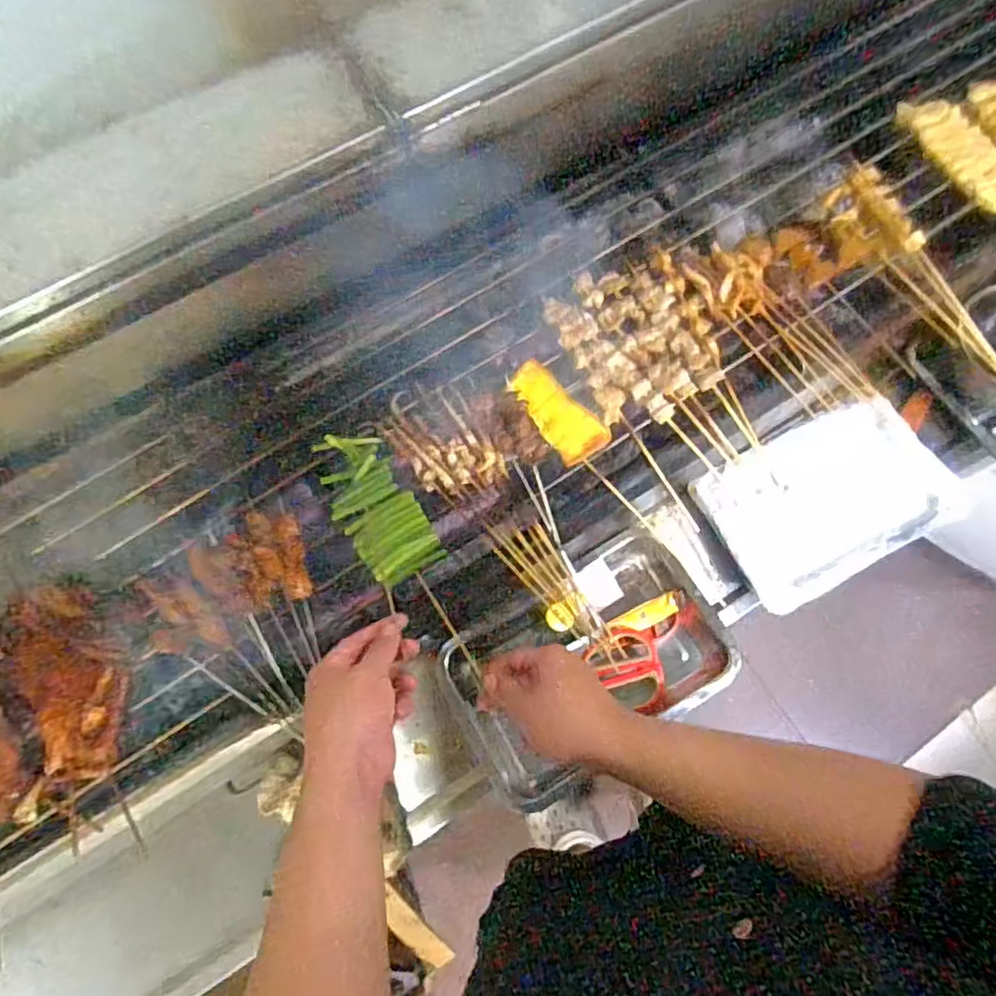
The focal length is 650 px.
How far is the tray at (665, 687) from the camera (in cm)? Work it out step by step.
Endpoints: (472, 747), (704, 601)
Physical size ≈ 32.3 cm
Apparent size = √((704 - 472)² + (747 - 601)²) = 274 px
Depth = focal length · physical size / apparent size = 650 · 32.3 / 274 = 76.6 cm
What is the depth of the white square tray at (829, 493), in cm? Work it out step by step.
Endpoints: (731, 554), (922, 442)
Physical size ≈ 28.3 cm
Apparent size = √((922 - 731)² + (554 - 442)²) = 221 px
Depth = focal length · physical size / apparent size = 650 · 28.3 / 221 = 83.2 cm
